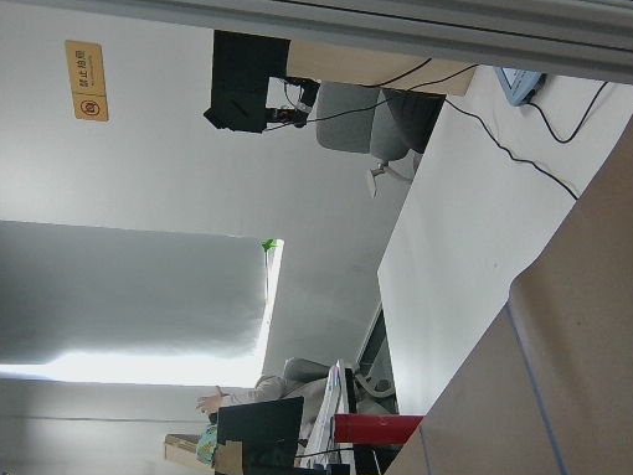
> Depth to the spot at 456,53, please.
478mm
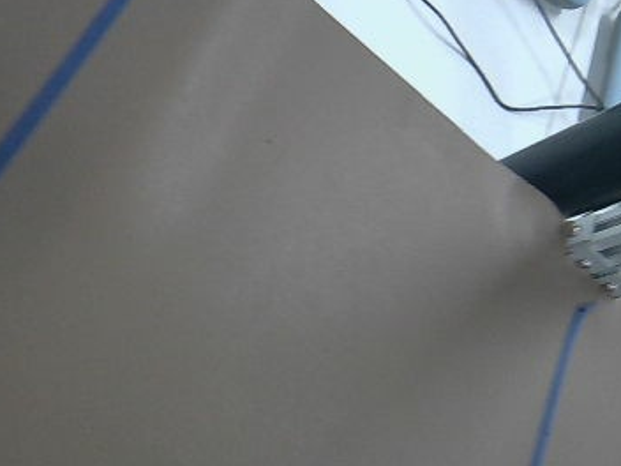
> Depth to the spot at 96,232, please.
427mm
